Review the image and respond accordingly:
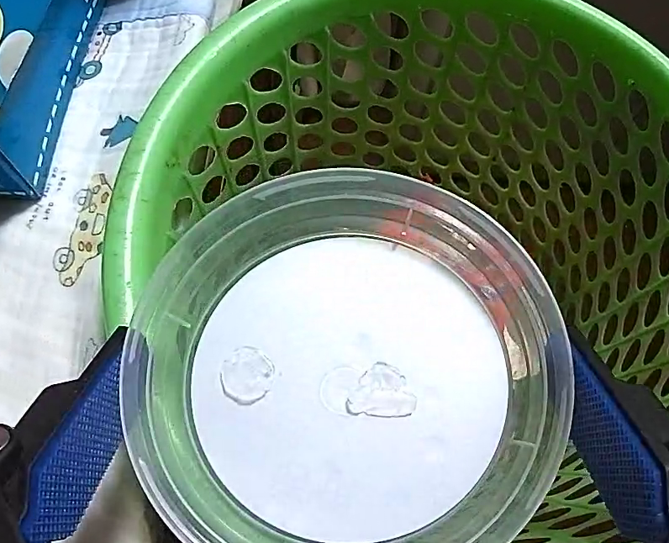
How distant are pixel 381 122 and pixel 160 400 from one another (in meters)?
0.219

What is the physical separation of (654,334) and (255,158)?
22.6 cm

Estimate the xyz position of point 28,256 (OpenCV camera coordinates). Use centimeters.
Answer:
(-13.0, -0.2, 19.3)

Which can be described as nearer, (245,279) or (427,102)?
(245,279)

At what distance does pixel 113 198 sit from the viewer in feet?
0.491

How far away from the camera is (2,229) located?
0.197m

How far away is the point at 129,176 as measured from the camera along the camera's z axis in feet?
0.496

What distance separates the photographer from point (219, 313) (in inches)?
4.46

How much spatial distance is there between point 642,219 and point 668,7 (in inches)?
16.62

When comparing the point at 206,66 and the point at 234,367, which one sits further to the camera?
the point at 206,66

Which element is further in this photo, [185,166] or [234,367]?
[185,166]

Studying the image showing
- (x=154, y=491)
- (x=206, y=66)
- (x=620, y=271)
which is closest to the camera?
(x=154, y=491)

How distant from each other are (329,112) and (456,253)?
0.532 ft

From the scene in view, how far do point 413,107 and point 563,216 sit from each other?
4.56 inches

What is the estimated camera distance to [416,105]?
0.280 metres

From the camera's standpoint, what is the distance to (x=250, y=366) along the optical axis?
4.32 inches

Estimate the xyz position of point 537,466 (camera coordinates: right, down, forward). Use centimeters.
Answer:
(4.1, 4.2, 9.7)

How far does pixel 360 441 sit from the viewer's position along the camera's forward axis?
10.4cm

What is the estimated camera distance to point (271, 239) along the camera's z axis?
0.115 meters

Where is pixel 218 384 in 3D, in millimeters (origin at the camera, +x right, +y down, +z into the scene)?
(-25, 25, 109)

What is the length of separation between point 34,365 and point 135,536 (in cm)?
7.6

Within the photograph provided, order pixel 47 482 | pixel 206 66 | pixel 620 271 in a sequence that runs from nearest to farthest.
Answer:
pixel 47 482, pixel 206 66, pixel 620 271

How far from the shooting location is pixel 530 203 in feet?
1.030
